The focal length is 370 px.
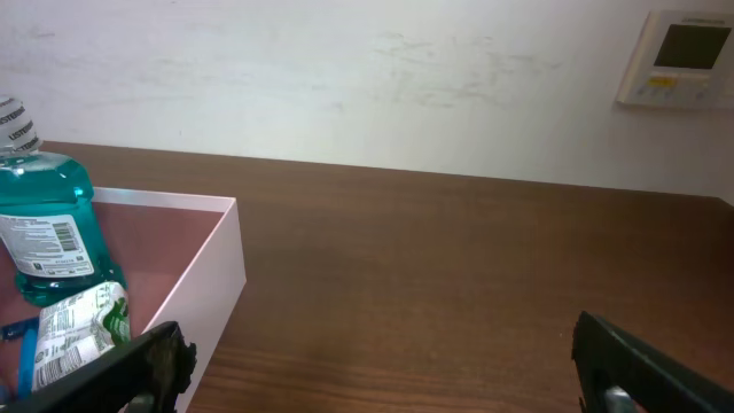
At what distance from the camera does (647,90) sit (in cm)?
53.2

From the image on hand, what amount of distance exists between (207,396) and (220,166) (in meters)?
0.41

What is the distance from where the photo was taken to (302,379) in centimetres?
27.2

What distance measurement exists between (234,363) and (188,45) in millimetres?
484

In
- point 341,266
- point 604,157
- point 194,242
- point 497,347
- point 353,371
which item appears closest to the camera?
point 353,371

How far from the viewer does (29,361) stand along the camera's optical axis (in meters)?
0.26

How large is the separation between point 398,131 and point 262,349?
0.41m

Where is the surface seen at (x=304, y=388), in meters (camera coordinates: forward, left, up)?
(0.266, 0.043, -0.132)

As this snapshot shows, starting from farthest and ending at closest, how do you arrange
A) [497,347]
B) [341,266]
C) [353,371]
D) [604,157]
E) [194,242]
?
[604,157] > [341,266] > [194,242] > [497,347] > [353,371]

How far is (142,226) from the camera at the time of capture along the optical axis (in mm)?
333

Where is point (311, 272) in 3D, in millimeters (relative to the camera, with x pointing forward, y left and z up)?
(381, 54, -69)

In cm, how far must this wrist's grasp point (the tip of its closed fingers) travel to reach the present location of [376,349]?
22.2

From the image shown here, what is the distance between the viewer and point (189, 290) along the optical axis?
0.24m

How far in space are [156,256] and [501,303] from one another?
0.33 m

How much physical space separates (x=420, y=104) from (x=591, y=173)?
30.8cm

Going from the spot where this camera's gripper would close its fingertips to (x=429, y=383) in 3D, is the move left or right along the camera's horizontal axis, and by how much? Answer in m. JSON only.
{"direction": "right", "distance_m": 0.049}

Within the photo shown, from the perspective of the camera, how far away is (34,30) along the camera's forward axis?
557 millimetres

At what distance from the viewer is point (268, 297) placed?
0.34m

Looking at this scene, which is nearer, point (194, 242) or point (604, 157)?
point (194, 242)

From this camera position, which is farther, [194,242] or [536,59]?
[536,59]

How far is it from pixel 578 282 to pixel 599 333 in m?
0.37

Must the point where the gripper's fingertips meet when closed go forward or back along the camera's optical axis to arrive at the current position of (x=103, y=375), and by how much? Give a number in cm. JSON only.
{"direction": "back", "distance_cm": 2.8}

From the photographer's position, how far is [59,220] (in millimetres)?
268

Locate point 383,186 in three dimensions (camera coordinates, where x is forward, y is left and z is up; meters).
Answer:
(0.572, -0.030, 0.029)

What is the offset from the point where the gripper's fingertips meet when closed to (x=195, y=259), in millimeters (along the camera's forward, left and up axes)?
(150, 111, -1)

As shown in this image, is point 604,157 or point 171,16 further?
point 604,157

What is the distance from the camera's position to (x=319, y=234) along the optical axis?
17.39 inches
